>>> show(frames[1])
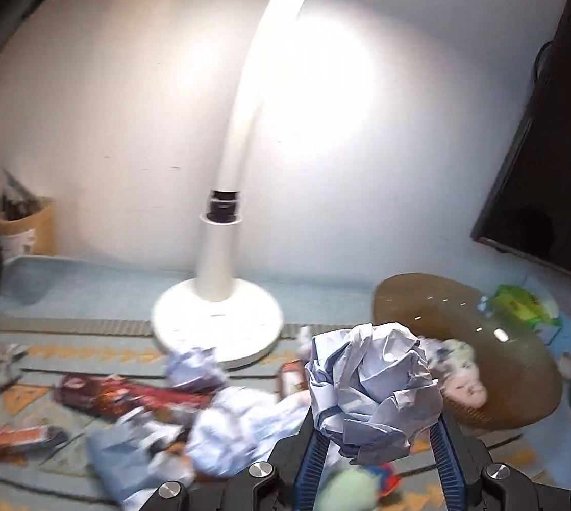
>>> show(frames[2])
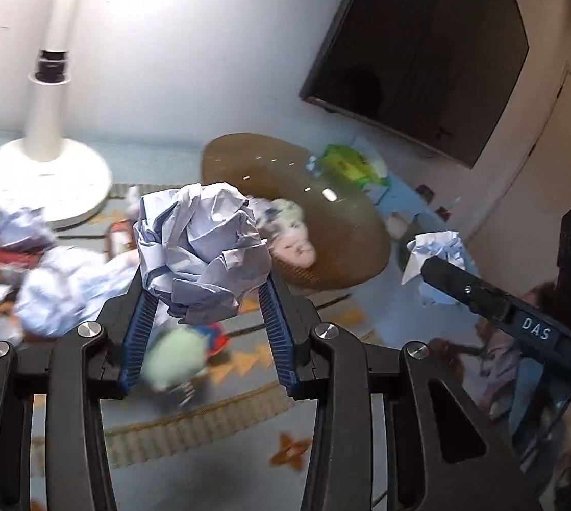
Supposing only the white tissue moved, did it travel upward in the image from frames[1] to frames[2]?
Yes.

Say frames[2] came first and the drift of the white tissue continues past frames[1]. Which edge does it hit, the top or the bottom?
The bottom.

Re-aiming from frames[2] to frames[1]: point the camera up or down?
Up.

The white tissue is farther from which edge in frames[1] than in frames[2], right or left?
Left.

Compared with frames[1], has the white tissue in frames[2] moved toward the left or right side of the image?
Left.

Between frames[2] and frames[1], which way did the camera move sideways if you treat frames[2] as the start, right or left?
Left.

